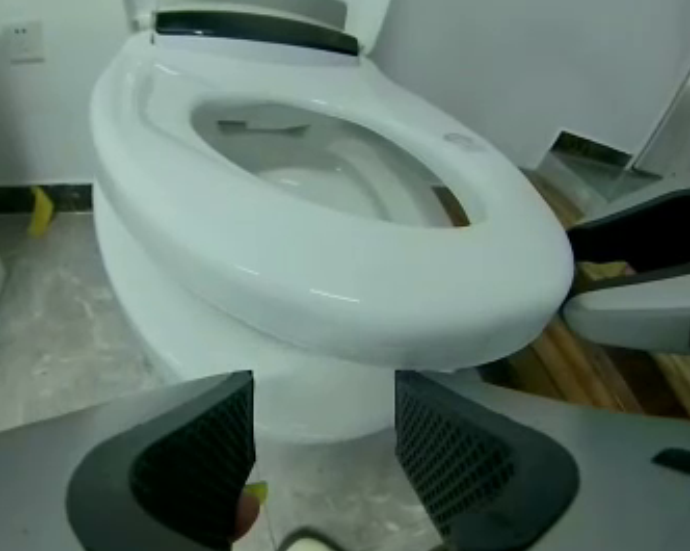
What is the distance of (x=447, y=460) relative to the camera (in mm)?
76

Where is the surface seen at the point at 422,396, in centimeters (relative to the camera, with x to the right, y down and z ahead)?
(2.1, 3.3, 8.5)

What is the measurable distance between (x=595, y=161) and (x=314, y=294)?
69.06 inches

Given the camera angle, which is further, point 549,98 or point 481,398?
point 549,98

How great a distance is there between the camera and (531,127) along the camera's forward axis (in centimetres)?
94.9

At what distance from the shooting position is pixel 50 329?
0.477 m

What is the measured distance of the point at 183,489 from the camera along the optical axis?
64mm

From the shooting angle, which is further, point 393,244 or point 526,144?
point 526,144

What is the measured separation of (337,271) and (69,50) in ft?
2.405

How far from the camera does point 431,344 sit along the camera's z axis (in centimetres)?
10.6

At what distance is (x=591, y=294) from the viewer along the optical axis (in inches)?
4.86

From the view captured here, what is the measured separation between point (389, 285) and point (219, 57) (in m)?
0.378

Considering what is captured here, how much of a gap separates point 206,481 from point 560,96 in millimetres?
1313

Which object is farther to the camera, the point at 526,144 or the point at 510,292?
the point at 526,144

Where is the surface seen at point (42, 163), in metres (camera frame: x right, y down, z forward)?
(-0.720, -0.236, 0.524)

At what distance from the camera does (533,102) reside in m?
0.864

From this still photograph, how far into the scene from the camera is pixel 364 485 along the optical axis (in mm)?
496
